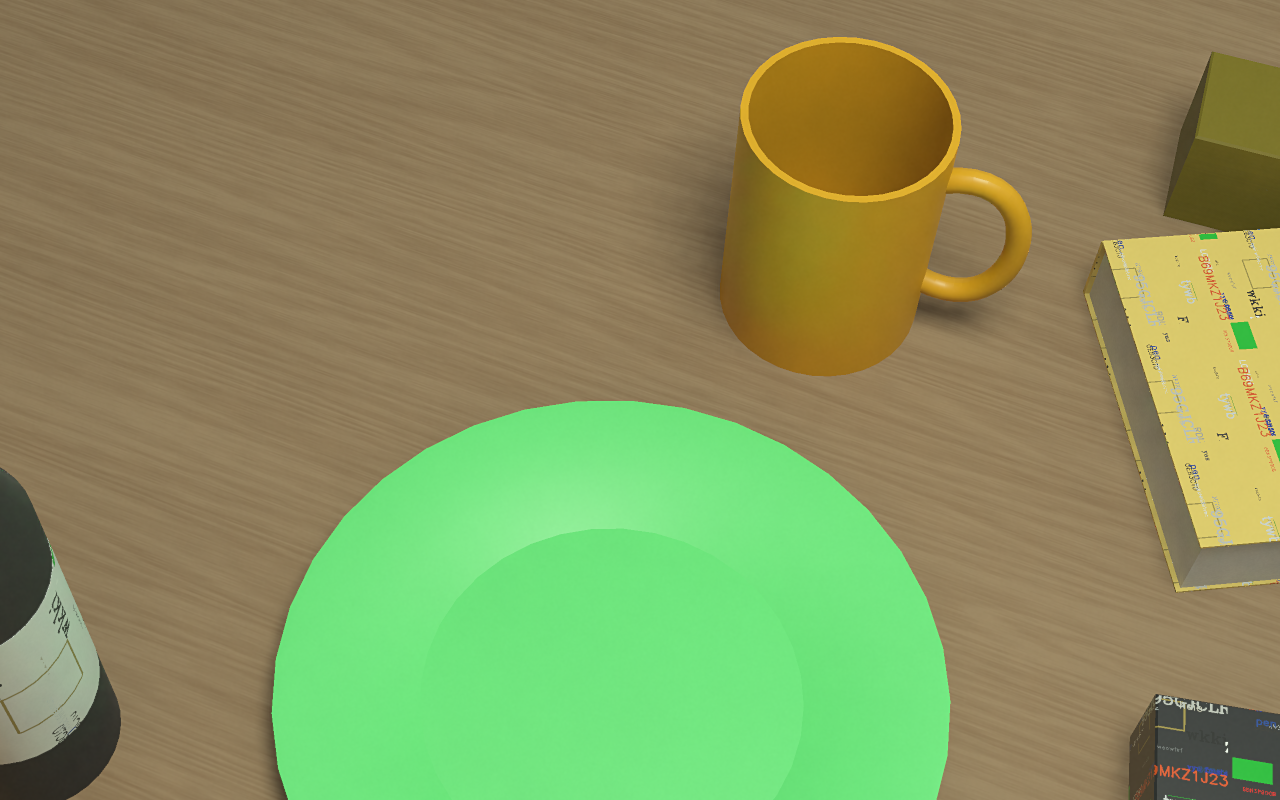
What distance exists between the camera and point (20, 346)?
0.789 meters

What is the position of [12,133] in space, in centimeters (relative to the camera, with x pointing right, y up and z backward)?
(-27.7, 11.8, -85.2)

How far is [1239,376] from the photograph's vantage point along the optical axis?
2.488 ft

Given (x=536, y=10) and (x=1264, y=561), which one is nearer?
(x=1264, y=561)

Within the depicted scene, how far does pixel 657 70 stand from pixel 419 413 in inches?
8.45

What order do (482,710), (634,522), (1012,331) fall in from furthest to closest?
1. (1012,331)
2. (634,522)
3. (482,710)

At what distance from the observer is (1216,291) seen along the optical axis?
30.78 inches

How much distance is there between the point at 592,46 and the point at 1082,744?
0.391 meters

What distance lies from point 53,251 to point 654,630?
0.309m

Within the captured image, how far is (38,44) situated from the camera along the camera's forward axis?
88.3cm

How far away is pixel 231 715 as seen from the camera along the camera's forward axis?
0.701m

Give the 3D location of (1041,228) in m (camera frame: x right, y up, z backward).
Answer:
(0.175, 0.075, -0.843)

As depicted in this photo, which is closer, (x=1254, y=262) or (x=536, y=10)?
(x=1254, y=262)

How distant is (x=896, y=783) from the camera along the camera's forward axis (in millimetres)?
681

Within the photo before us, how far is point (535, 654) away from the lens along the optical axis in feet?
2.344

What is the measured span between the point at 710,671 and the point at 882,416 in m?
0.138

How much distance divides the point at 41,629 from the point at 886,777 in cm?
29.2

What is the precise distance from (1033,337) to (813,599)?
0.165 m

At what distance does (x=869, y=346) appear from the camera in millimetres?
783

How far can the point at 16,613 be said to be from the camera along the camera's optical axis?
0.583 meters

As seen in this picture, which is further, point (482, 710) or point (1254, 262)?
point (1254, 262)

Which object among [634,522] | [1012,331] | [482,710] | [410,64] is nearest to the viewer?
[482,710]

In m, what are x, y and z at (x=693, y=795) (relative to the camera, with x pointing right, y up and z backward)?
(0.019, -0.140, -0.686)
